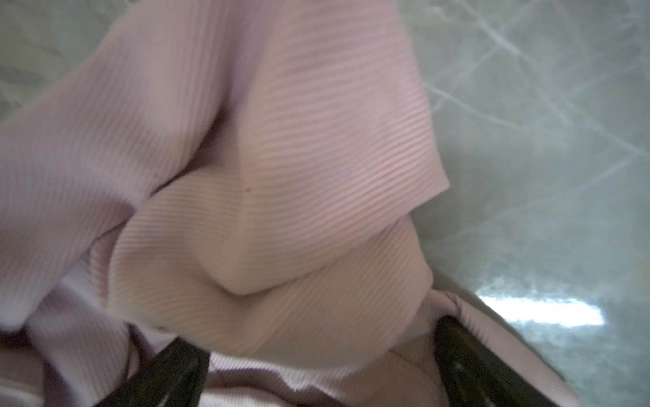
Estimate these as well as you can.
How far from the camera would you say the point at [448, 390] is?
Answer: Roughly 8.6 centimeters
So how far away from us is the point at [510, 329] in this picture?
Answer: Roughly 8.9 centimeters
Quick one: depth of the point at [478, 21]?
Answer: Roughly 7.2 centimeters
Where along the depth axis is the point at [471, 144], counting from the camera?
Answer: Roughly 7.9 centimeters
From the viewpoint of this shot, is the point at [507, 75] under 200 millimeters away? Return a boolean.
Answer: True
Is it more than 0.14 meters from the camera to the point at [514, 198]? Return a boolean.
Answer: False
